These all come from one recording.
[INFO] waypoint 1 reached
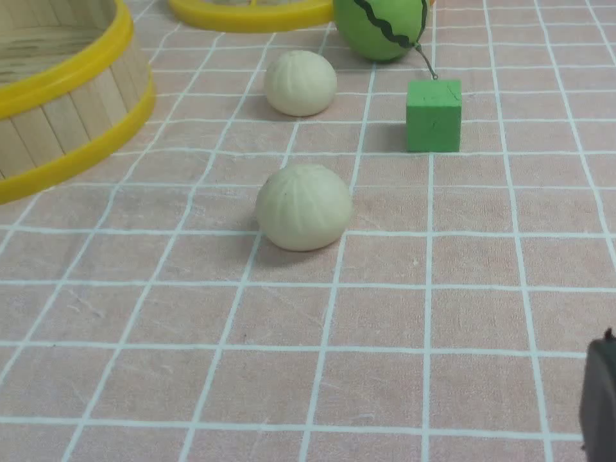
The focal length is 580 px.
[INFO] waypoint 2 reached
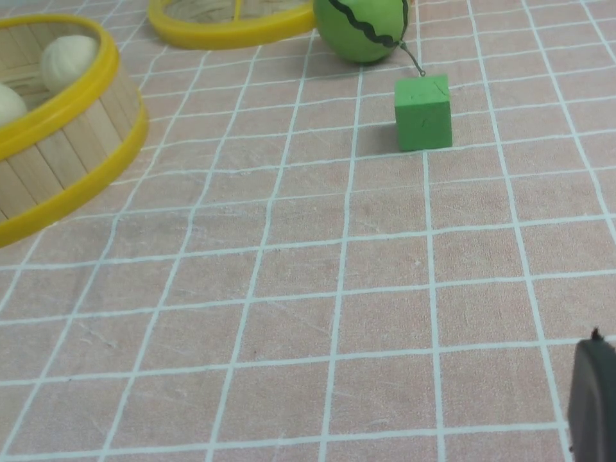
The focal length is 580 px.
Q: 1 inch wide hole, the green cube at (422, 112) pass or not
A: No
